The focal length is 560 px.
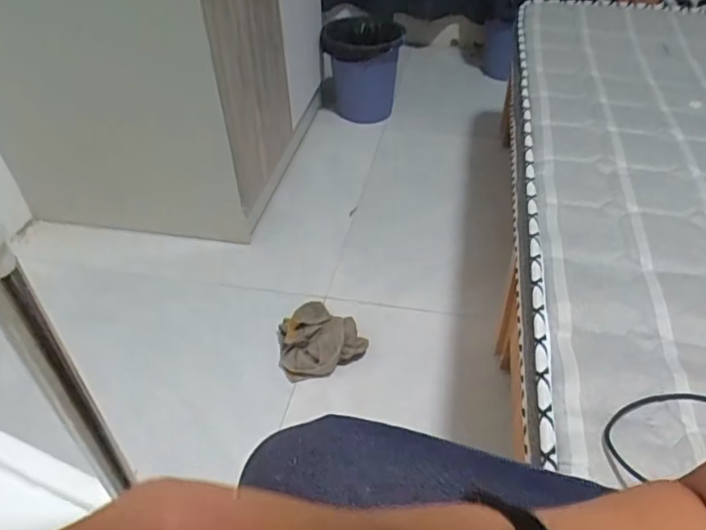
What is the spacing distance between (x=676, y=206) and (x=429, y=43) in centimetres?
159.0

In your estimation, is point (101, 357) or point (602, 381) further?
point (101, 357)

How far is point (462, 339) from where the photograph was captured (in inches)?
42.84

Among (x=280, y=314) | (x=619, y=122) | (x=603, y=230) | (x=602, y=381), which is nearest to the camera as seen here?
(x=602, y=381)

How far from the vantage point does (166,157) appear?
1370mm

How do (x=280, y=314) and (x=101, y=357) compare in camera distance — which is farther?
(x=280, y=314)

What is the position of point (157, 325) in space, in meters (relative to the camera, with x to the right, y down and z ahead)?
(-0.373, 0.116, 1.113)

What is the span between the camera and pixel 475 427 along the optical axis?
1033mm

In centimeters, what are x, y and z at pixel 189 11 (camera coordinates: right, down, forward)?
(-28.1, -44.0, 99.8)

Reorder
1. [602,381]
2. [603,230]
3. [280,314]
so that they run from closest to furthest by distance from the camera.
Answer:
[602,381] < [603,230] < [280,314]

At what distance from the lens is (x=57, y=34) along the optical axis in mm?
1148

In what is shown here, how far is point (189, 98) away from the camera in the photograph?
1168 millimetres

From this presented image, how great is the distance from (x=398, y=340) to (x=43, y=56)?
0.922 metres

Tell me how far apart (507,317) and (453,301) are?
27.2 cm

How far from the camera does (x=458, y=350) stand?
1065 millimetres

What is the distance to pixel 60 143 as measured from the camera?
1373 mm

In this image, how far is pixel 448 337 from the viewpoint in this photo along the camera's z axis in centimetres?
108.7

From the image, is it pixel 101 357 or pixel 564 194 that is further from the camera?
pixel 101 357

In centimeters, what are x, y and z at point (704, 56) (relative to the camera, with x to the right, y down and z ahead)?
(81.4, -48.3, 123.8)

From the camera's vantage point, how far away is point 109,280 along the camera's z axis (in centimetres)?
119.0

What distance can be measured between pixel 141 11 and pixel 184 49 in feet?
0.302

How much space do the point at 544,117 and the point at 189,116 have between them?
28.77 inches

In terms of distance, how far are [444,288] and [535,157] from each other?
1.388 ft
